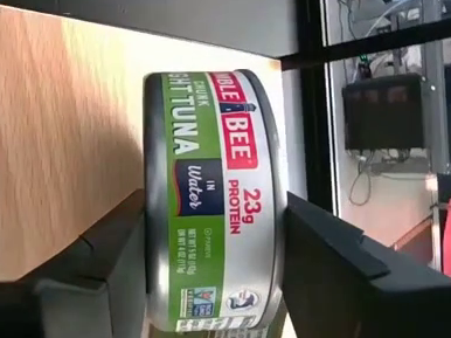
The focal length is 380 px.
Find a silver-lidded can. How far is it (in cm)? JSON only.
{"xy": [215, 192], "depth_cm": 8.8}
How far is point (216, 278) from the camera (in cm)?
8.9
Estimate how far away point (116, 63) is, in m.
0.170
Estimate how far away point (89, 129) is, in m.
0.159
